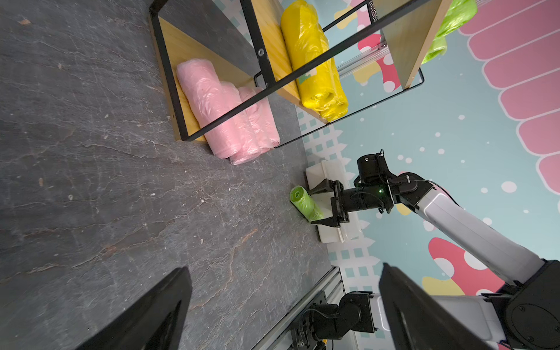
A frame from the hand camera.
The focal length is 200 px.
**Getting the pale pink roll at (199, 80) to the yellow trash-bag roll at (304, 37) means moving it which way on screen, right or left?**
Right

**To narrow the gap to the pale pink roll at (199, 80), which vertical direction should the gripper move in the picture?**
Up

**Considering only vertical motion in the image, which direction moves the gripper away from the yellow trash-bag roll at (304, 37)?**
Down

